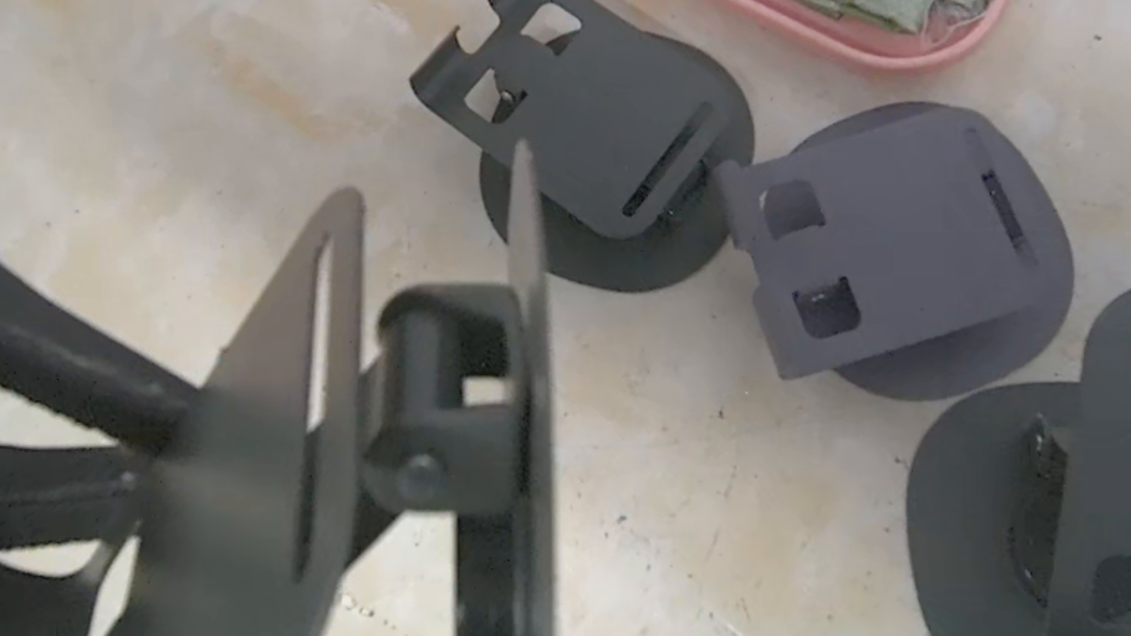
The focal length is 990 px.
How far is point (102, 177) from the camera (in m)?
0.325
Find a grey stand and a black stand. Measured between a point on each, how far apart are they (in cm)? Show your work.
Grey stand: pixel (1100, 507), depth ≈ 19.0 cm
Black stand: pixel (629, 108), depth ≈ 29.6 cm
Gap across the image ≈ 11.2 cm
Depth gap = 29.6 - 19.0 = 10.6 cm
Straight-line distance = √(gap across the image² + depth gap²) = √(11.2² + 10.6²) = 15.4 cm
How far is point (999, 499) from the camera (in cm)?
26.3
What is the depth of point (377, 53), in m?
0.332
